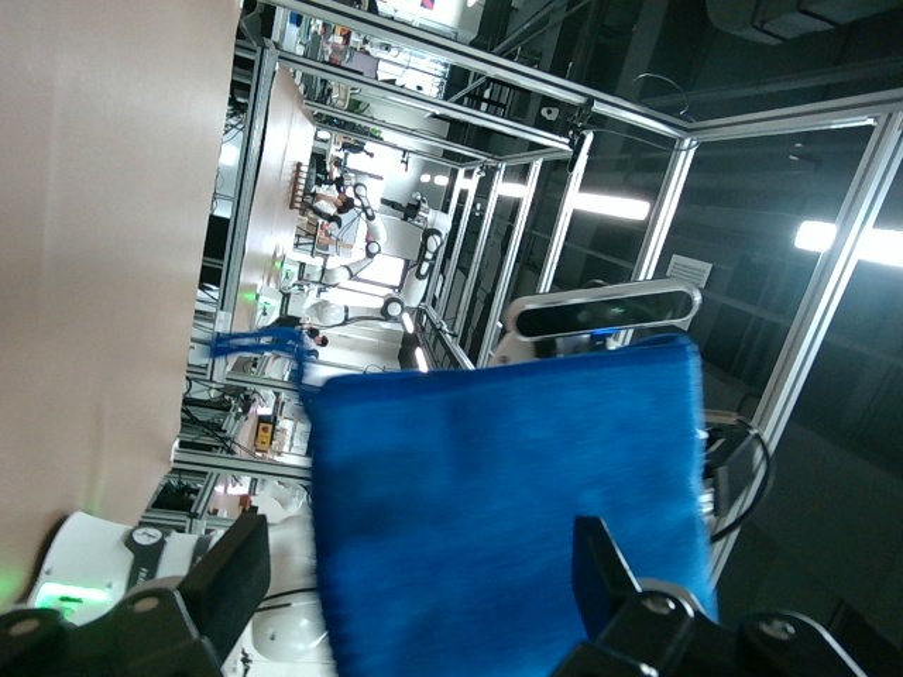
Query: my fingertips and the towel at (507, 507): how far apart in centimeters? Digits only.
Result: 2.9
